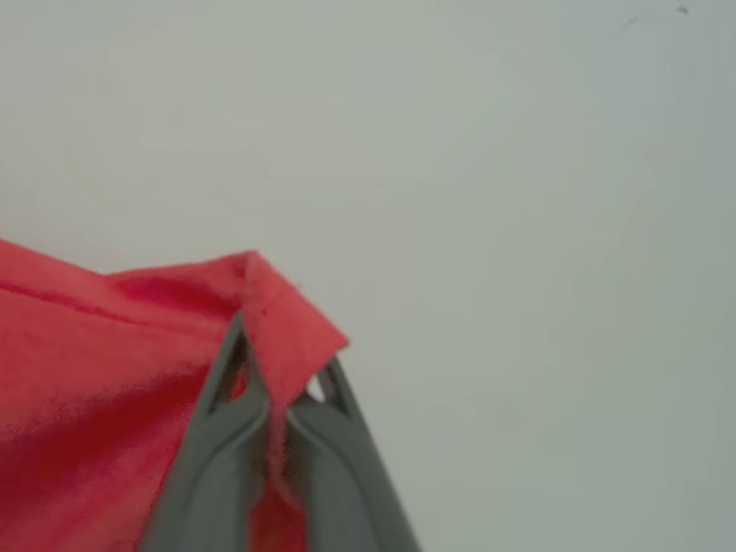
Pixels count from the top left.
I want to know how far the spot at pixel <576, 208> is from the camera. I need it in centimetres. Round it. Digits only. 39
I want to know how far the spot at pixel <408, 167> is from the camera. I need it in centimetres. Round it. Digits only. 39
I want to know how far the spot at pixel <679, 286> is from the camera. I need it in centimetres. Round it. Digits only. 40
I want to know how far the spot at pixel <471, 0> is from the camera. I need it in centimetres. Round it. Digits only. 38
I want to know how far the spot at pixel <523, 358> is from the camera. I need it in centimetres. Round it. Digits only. 40
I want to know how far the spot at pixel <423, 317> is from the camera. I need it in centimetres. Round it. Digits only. 40
